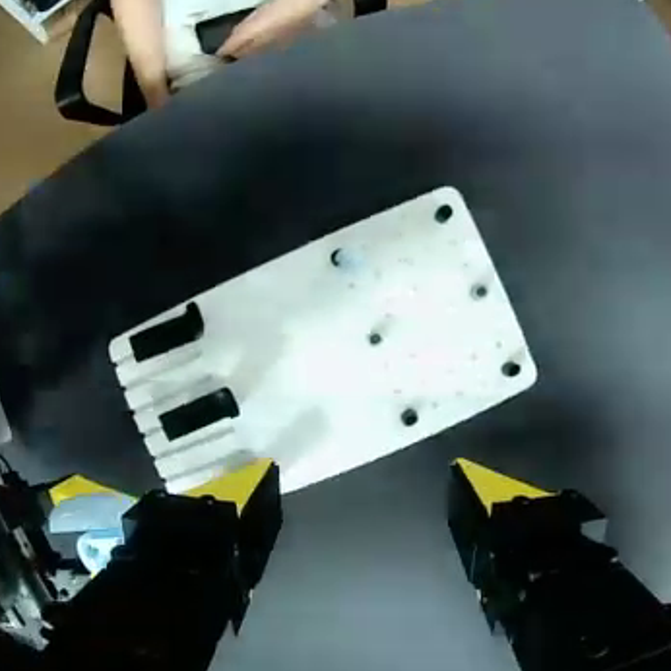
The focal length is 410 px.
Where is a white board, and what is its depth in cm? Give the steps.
Pixel: (295, 365)
Opposite edges: (278, 258), (367, 462)
Span in pixels = √((367 - 278)² + (462 - 258)²) = 223 px
Physical span ≈ 15.9 cm
Distance = focal length · physical span / span in pixels = 410 · 15.9 / 223 = 29.2 cm
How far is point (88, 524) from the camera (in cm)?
12.3
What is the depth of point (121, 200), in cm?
28.8
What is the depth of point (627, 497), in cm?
29.5
